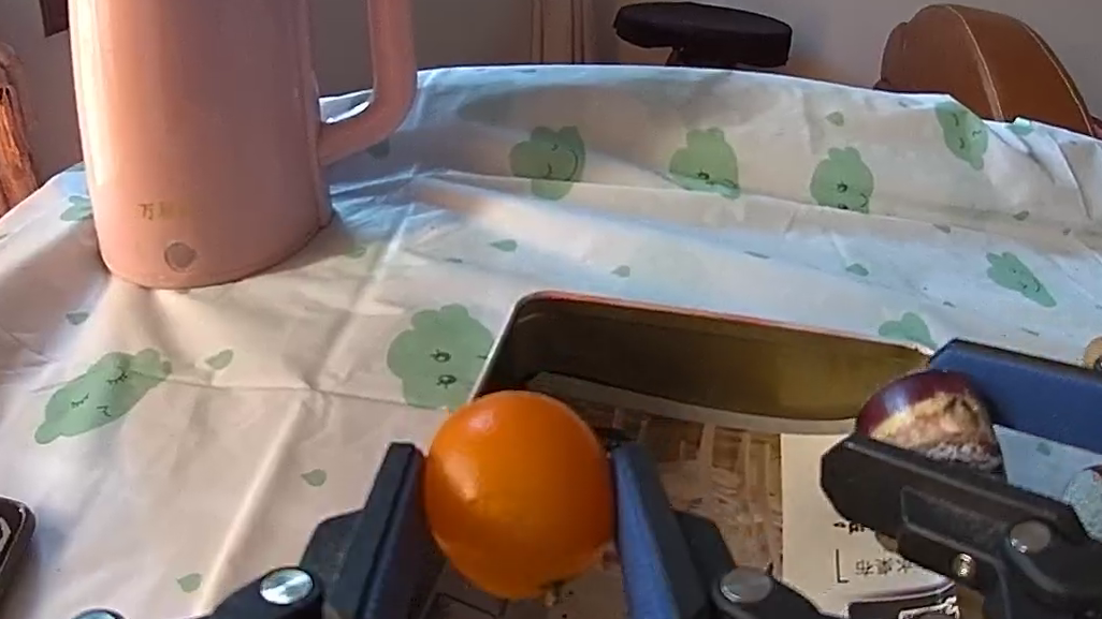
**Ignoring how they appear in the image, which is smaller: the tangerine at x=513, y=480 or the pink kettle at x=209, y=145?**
The tangerine.

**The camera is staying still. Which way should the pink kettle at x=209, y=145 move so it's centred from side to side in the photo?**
Right.

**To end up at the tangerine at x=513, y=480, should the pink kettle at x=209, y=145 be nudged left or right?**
Right.

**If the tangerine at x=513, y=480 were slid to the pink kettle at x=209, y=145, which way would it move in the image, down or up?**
Up.

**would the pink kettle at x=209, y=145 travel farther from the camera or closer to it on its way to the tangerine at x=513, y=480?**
Closer.

